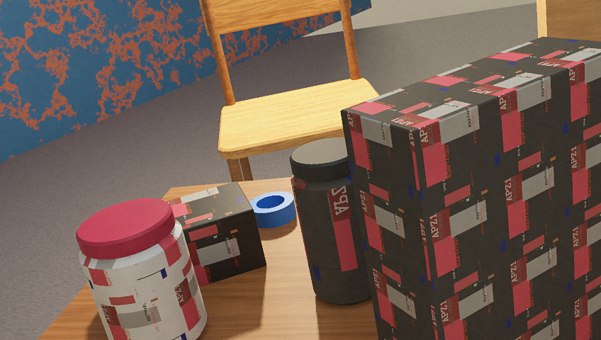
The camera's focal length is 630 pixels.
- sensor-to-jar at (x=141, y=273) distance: 0.46m
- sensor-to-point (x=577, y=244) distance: 0.39m
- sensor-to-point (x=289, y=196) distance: 0.70m
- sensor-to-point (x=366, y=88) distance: 1.77m
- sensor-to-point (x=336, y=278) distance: 0.51m
